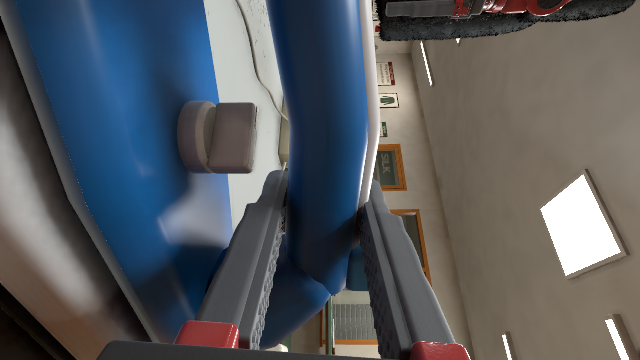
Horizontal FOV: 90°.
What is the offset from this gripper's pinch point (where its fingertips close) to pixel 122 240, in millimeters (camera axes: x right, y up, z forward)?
(-65, -15, -64)

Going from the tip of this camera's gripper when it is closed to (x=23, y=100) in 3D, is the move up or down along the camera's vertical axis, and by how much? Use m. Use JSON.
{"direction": "up", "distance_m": 0.026}

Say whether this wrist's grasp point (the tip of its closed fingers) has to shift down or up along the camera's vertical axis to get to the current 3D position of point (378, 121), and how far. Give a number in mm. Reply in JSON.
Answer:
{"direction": "up", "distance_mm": 27}

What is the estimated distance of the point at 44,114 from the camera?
86mm

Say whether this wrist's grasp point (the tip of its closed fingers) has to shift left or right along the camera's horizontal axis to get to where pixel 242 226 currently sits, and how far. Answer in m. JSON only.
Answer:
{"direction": "left", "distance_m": 0.028}

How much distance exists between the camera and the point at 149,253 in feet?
0.363

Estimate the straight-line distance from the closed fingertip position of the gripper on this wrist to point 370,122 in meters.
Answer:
0.056

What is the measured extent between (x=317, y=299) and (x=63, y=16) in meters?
0.129

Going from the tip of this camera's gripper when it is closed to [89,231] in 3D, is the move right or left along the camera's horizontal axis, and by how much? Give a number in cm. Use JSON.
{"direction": "left", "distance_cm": 7.6}

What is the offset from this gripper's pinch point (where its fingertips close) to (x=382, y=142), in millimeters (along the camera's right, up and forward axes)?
(1173, 709, 5907)

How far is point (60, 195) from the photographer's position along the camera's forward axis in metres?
0.099

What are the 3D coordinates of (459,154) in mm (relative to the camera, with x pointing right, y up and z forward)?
(1984, 363, 4598)

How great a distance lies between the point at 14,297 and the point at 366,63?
0.486 ft

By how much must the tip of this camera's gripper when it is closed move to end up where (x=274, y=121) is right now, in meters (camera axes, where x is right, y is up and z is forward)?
(-0.103, 0.135, 0.551)

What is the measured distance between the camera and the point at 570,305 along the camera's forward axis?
2464 millimetres

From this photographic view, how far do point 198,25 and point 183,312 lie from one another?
0.400 ft

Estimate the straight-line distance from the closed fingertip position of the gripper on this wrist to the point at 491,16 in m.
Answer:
1.978

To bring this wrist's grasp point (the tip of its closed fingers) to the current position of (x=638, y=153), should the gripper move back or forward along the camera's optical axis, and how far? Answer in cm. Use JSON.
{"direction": "forward", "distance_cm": 171.7}

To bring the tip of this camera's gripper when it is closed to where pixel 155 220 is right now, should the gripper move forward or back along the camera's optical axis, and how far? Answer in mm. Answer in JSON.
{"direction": "back", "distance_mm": 58}

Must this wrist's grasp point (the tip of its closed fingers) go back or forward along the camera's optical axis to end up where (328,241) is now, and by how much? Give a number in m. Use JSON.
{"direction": "back", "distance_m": 0.034}
